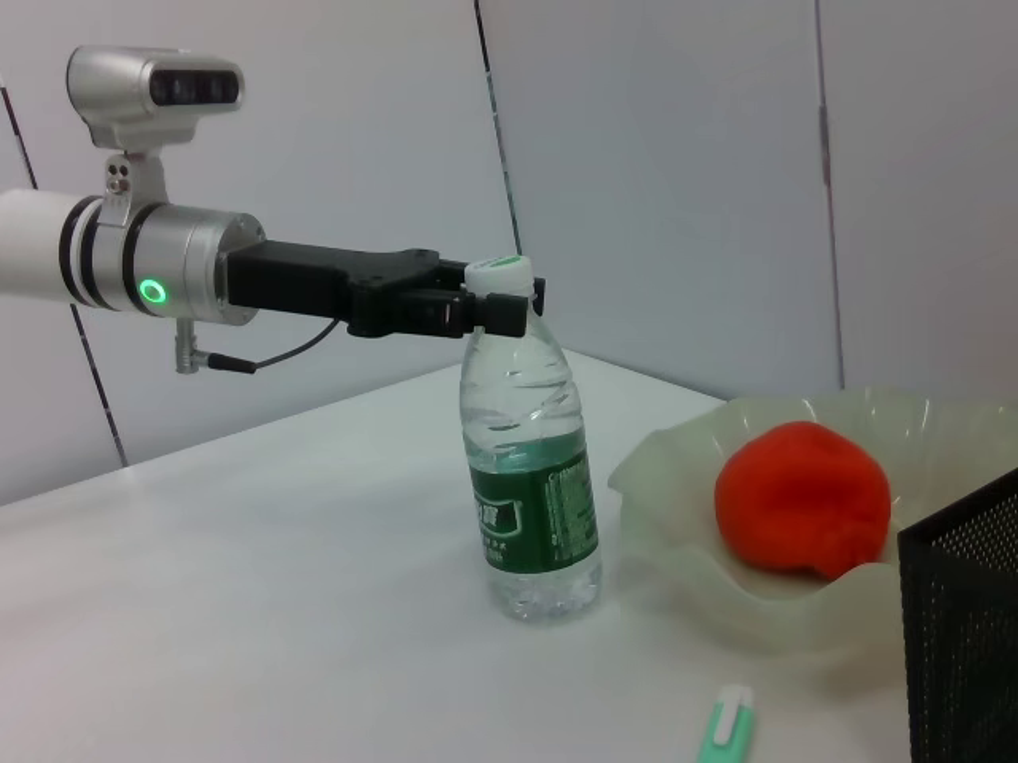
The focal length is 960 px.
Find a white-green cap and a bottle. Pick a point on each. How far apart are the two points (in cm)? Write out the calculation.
White-green cap: pixel (506, 274), depth ≈ 44.7 cm
Bottle: pixel (520, 414), depth ≈ 45.4 cm
Offset in the image plane ≈ 6.6 cm
Depth offset = 45.4 - 44.7 = 0.7 cm
Total distance = sqrt(offset in the image plane^2 + depth offset^2) = sqrt(6.6^2 + 0.7^2) = 6.6 cm
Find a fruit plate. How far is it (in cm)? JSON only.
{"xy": [939, 452], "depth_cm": 51.3}
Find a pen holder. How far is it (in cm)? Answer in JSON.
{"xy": [971, 544], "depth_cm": 31.1}
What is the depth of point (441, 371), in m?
0.931
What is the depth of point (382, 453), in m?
0.744
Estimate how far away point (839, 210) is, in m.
0.590
